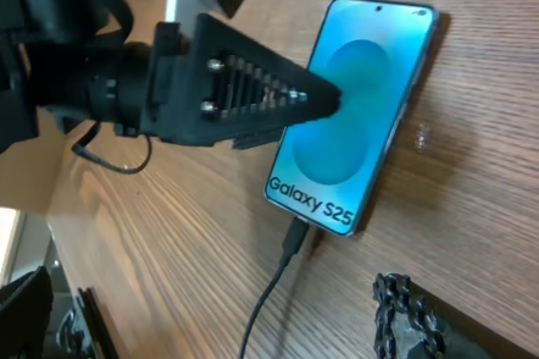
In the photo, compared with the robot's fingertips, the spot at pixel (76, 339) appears lower.
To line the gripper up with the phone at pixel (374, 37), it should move 10 cm to the right and 3 cm up.
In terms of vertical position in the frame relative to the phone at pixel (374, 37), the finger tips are further down.
